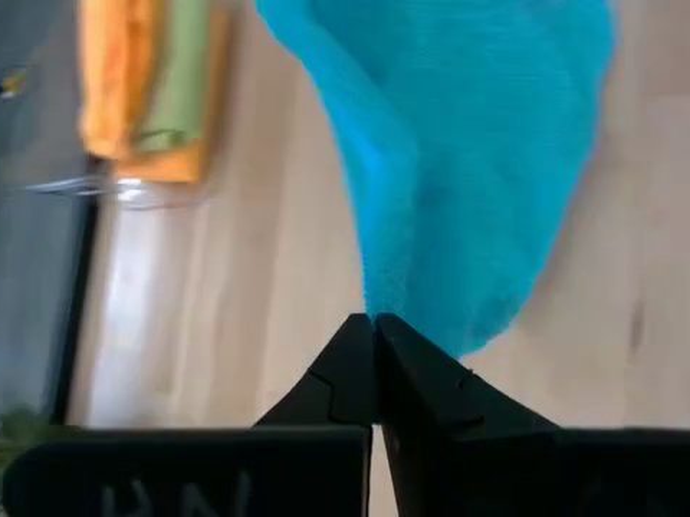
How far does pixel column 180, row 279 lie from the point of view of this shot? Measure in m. about 0.412 m
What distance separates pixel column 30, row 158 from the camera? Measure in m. about 2.242 m
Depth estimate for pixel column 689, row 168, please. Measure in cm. about 24.5 cm
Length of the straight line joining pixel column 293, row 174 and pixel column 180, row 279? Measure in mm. about 144 mm
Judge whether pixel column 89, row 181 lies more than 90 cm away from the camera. no
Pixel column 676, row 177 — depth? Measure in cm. about 24.7 cm
